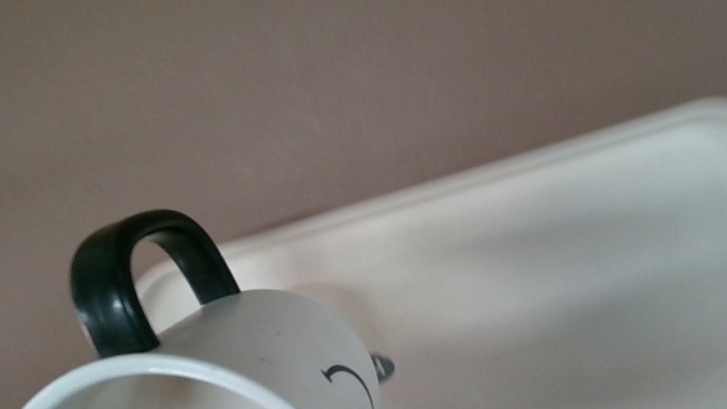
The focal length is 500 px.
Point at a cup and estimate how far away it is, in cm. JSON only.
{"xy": [252, 396], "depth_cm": 11.7}
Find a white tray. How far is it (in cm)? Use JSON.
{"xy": [579, 302], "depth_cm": 23.5}
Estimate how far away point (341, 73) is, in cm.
22.3
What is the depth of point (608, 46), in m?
0.215
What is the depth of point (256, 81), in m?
0.226
